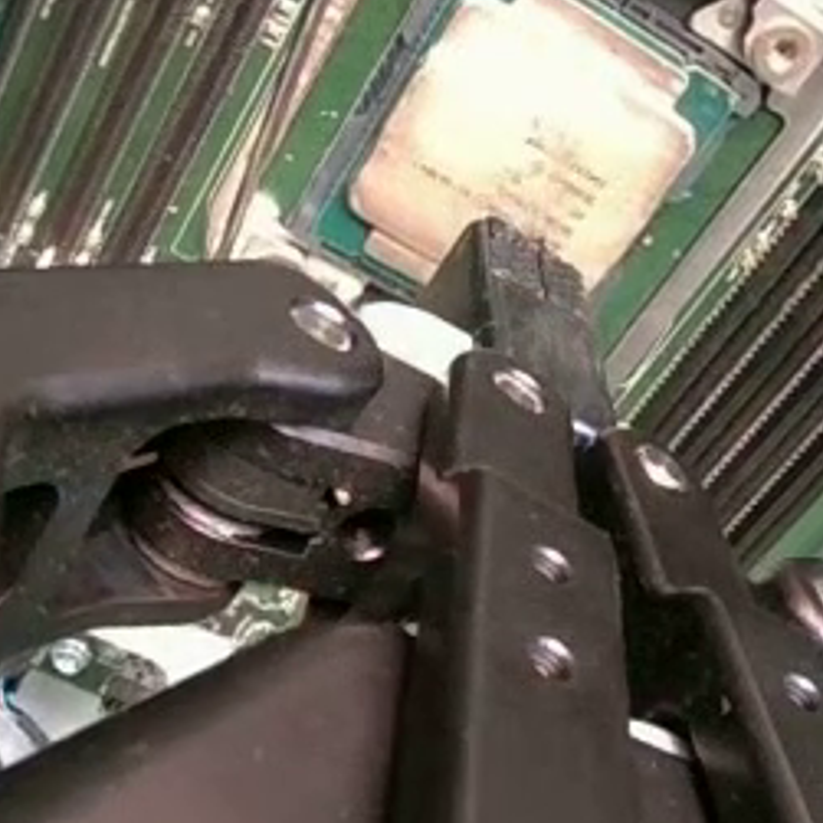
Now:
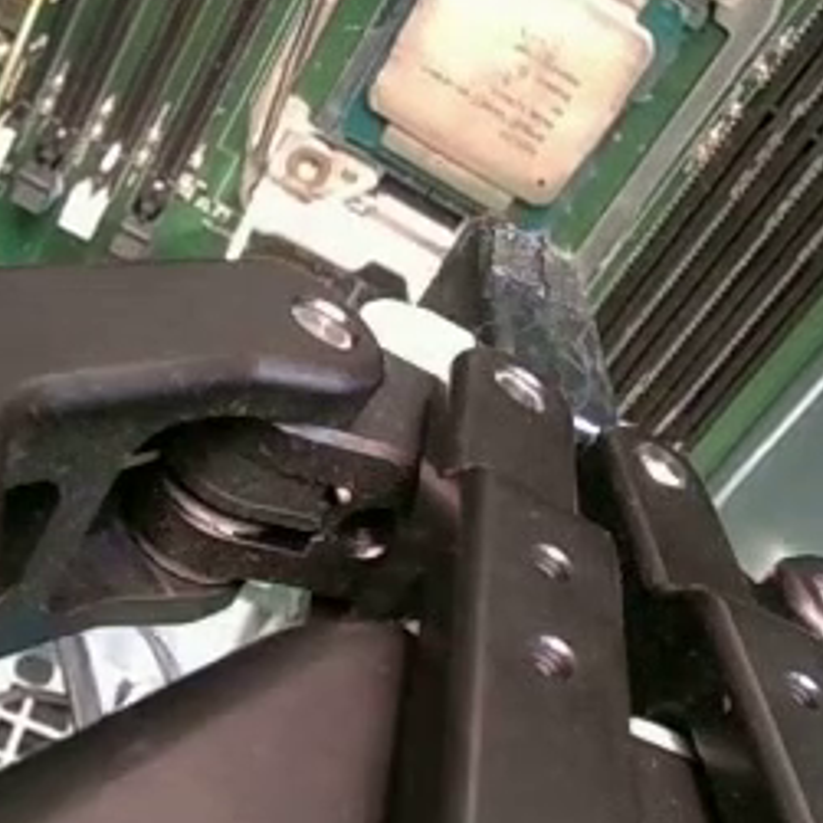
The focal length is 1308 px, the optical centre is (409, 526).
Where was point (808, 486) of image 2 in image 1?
out of view
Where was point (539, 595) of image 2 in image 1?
on the gripper
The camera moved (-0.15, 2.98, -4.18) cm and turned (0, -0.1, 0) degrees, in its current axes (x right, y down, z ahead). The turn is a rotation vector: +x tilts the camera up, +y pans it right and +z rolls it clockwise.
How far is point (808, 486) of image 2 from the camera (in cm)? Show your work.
Same point in image 1: out of view, so can't triangulate
Depth: about 27.0 cm
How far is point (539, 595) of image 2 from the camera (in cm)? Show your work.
Same point in image 1: it moves with the camera, so can't triangulate
Depth: about 9.3 cm
